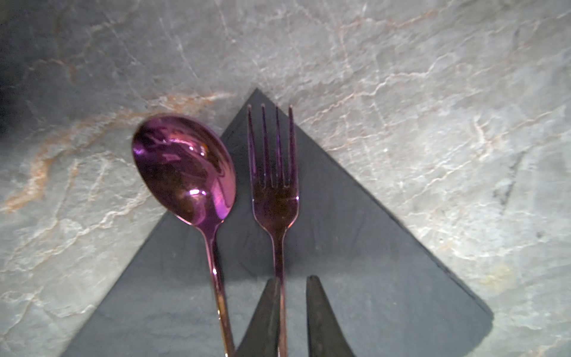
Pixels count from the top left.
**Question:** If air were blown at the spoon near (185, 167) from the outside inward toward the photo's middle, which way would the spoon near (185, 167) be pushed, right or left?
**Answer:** right

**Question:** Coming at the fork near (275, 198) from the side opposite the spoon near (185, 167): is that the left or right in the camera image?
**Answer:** right

